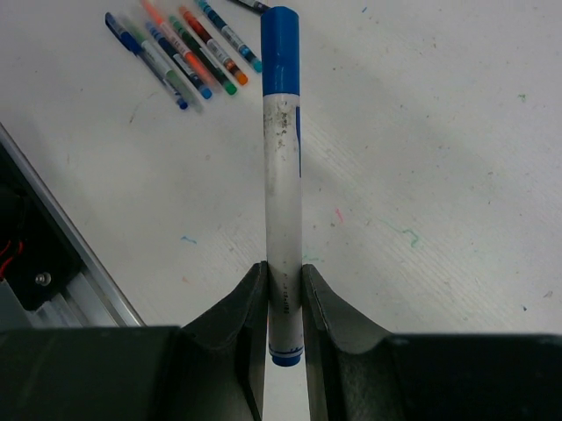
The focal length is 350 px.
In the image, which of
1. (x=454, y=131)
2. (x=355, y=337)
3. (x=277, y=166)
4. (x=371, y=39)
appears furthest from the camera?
(x=371, y=39)

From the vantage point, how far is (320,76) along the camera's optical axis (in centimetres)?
31.9

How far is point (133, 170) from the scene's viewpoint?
34.3cm

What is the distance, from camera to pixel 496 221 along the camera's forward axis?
0.27 meters

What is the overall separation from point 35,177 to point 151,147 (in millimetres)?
137

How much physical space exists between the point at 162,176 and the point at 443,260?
0.27 m

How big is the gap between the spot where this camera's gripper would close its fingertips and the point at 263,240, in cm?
15.8

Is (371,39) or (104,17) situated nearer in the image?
(371,39)

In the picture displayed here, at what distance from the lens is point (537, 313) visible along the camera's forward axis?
0.840 feet

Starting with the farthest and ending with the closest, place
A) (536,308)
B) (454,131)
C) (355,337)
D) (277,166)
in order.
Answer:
(454,131) > (536,308) > (277,166) > (355,337)

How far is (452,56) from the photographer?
29.8 cm

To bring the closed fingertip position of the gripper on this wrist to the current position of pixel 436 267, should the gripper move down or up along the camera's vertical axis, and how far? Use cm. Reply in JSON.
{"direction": "down", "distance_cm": 2.3}

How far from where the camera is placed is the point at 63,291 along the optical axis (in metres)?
0.33

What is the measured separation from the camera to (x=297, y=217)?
0.458ft

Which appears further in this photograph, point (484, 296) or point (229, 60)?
point (229, 60)

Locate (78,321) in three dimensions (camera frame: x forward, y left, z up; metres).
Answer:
(0.327, 0.200, -0.101)

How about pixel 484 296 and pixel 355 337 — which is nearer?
pixel 355 337

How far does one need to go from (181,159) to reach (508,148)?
11.35 inches

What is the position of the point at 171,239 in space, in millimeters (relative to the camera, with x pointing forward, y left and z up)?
(323, 109, -22)

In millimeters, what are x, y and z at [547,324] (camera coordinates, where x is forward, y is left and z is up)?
(254, -193, -81)

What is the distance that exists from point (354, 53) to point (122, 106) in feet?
0.79

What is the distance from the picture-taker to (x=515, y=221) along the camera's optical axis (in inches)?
10.58

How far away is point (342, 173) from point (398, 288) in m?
0.11

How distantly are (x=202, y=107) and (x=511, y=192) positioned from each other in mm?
284

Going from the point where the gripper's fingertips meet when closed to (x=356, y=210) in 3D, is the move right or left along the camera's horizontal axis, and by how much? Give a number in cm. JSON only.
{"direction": "right", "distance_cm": 5.9}

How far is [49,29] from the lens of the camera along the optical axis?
393mm

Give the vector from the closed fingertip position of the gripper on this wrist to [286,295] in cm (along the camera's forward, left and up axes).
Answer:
(-0.9, -0.1, -1.4)
